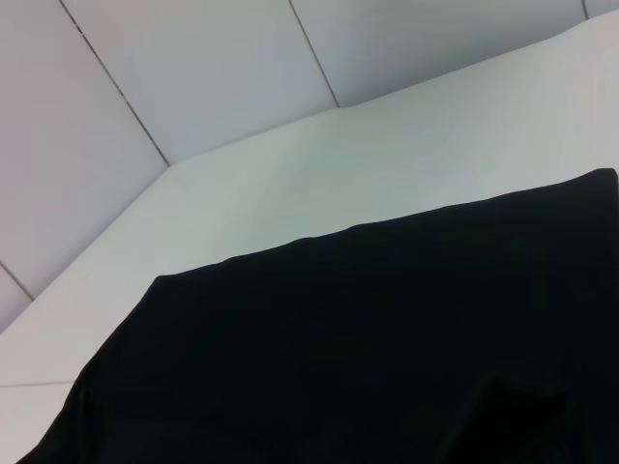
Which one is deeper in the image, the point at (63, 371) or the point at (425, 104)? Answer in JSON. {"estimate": "point at (425, 104)"}
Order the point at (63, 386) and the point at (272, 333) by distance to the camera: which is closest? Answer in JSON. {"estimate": "point at (272, 333)"}
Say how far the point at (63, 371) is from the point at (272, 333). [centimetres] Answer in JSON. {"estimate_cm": 28.8}
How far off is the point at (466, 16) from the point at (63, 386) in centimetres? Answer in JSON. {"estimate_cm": 72.3}
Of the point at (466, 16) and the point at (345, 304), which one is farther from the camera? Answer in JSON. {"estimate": "point at (466, 16)"}
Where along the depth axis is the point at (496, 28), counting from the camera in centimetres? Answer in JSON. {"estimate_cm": 85.9}
